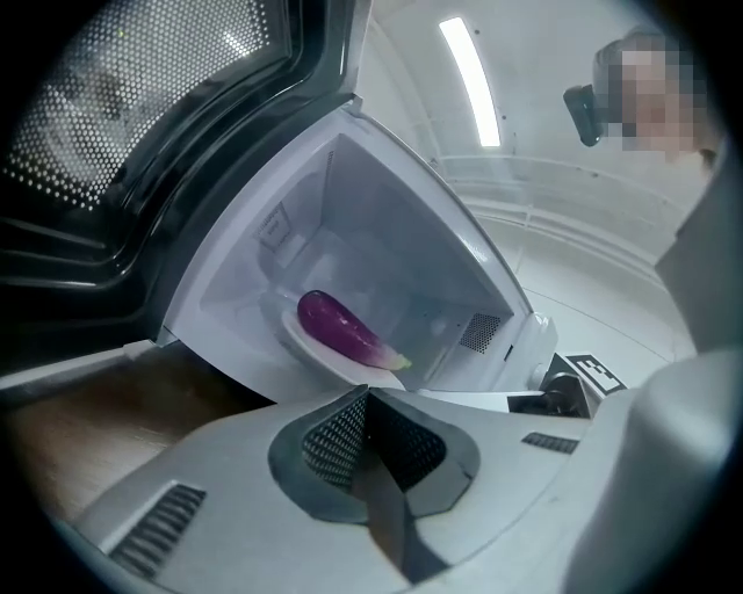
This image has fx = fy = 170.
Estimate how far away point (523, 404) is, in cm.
7.8
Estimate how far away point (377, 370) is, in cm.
17.7
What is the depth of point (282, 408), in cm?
7.0
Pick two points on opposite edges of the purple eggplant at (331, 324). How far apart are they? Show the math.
Physical span ~ 12.1 cm
Edge pixels: (300, 299), (388, 369)
Span in the image = sqrt((388 - 300)**2 + (369 - 299)**2) = 112 px
